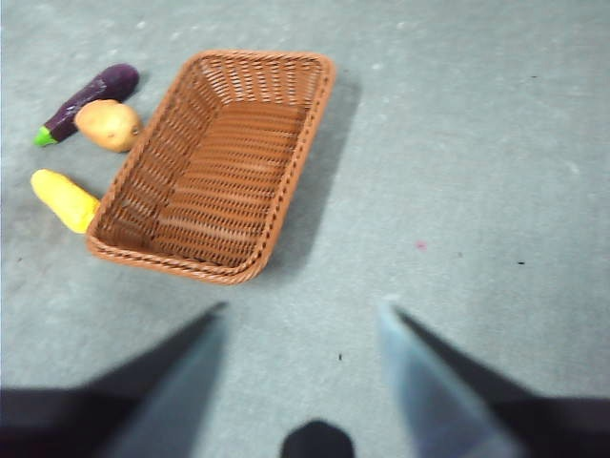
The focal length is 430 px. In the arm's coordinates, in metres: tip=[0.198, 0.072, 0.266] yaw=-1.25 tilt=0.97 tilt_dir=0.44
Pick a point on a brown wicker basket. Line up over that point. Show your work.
Brown wicker basket: at (193, 207)
Going straight down, the gripper lands at: (362, 436)
Error right in the image ≈ -0.171 m
Error up in the image ≈ 0.228 m
Image right, in the arm's axes = (cos(yaw), sin(yaw)) = (cos(-1.25), sin(-1.25)) = (0.315, -0.949)
Image up, in the arm's axes = (-sin(yaw), cos(yaw)) = (0.949, 0.315)
Move = error right · image right + error up · image up = -0.171 · (0.315, -0.949) + 0.228 · (0.949, 0.315) = (0.163, 0.234) m
New position = tip + move = (0.198, 0.072) + (0.163, 0.234) = (0.361, 0.306) m
Distance to move = √(0.163² + 0.234²) = 0.285 m
Lined up before moving (within 0.02 m)? 0.285 ≥ 0.02, so no
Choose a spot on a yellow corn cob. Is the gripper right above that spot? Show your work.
Yellow corn cob: at (72, 204)
Going straight down, the gripper lands at: (362, 436)
Error right in the image ≈ -0.301 m
Error up in the image ≈ 0.229 m
Image right, in the arm's axes = (cos(yaw), sin(yaw)) = (cos(-1.25), sin(-1.25)) = (0.315, -0.949)
Image up, in the arm's axes = (-sin(yaw), cos(yaw)) = (0.949, 0.315)
Move = error right · image right + error up · image up = -0.301 · (0.315, -0.949) + 0.229 · (0.949, 0.315) = (0.123, 0.358) m
New position = tip + move = (0.198, 0.072) + (0.123, 0.358) = (0.321, 0.430) m
Distance to move = √(0.123² + 0.358²) = 0.379 m
Lined up (within 0.02 m)? 0.379 ≥ 0.02, so no
